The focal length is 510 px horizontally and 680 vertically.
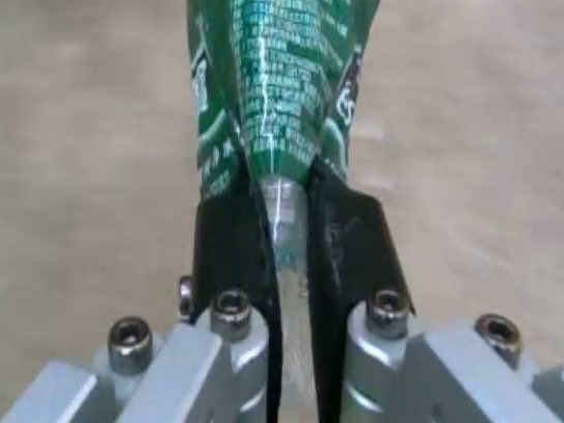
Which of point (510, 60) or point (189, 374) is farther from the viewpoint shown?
point (510, 60)

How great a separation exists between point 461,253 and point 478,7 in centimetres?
18.9

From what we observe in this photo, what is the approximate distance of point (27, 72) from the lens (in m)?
0.278

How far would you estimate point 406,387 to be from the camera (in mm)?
88

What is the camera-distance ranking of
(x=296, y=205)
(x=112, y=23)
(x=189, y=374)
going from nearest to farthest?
(x=189, y=374), (x=296, y=205), (x=112, y=23)

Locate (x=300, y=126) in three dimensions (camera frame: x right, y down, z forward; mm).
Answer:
(4, -16, 124)

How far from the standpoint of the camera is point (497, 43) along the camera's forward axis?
0.444 m

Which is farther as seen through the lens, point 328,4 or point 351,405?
point 328,4

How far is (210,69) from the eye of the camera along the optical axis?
0.133 metres

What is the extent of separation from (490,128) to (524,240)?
0.229 ft

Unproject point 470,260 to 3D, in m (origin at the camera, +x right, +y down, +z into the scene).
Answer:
(0.125, 0.024, 0.354)

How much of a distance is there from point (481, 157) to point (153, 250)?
9.91 inches

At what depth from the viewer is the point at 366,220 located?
0.113m

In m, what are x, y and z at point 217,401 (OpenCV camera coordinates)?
(-0.010, 0.022, 0.080)

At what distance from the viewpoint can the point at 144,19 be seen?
1.048 ft

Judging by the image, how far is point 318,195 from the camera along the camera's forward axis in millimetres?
119

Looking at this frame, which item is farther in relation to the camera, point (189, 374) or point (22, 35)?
point (22, 35)

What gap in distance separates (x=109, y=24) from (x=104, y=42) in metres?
0.012

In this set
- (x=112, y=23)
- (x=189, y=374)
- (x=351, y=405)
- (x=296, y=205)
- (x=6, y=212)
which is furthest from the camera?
(x=112, y=23)

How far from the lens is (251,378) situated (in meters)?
0.089

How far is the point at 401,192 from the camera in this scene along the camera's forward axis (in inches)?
13.83

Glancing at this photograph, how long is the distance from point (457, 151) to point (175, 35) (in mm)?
213

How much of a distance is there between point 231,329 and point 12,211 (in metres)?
0.208
